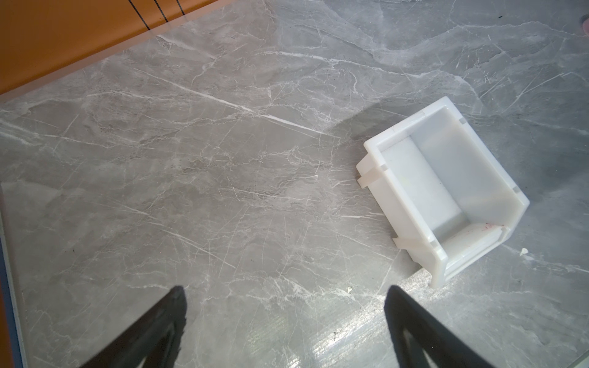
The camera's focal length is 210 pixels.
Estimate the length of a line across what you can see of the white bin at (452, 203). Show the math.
True span ≈ 18.3 cm
Edge pixels: (393, 126), (484, 254)
Span in pixels = √((484 - 393)² + (254 - 126)²) = 157 px
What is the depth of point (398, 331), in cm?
8.7
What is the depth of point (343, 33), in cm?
37.4
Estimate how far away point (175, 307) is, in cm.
8.3
